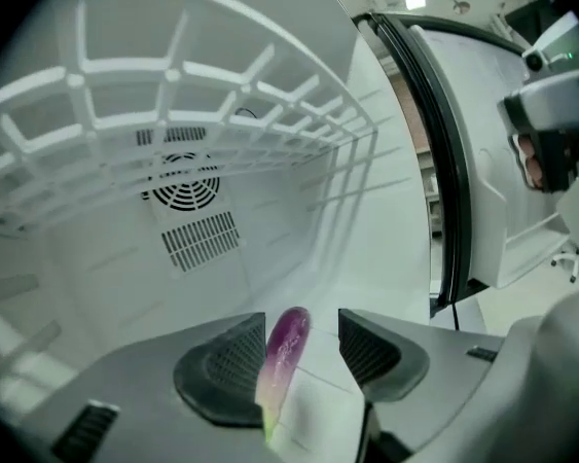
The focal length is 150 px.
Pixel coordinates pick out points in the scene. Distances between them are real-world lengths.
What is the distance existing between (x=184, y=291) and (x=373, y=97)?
329 millimetres

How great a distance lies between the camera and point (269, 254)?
0.240 metres

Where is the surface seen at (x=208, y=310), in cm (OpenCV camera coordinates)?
(-9.8, 9.2, 16.3)

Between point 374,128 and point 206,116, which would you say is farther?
point 374,128

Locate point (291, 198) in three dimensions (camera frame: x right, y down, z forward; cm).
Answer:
(0.3, -6.1, 27.9)

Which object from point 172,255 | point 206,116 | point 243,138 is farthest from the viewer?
point 243,138

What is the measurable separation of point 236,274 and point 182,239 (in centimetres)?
7.9

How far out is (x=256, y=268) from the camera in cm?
22.0

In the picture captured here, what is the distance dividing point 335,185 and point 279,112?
0.529 feet

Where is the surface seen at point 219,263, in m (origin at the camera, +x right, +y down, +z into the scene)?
(-0.087, 0.040, 0.183)

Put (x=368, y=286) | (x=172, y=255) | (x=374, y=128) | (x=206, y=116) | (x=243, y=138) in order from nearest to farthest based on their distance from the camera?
(x=206, y=116) < (x=172, y=255) < (x=374, y=128) < (x=243, y=138) < (x=368, y=286)

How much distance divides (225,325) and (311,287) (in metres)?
0.247

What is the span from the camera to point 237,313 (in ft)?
0.619

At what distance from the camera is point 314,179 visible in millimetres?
251

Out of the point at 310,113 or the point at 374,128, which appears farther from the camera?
the point at 374,128

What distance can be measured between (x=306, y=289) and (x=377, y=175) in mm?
233

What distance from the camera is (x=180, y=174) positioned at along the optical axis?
14.3 centimetres

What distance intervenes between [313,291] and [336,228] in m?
0.137

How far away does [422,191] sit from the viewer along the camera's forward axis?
156 millimetres

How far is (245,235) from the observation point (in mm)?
214

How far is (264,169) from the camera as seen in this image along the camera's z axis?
0.242m

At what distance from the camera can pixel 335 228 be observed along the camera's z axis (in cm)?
25.5

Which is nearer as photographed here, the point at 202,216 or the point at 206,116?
the point at 206,116
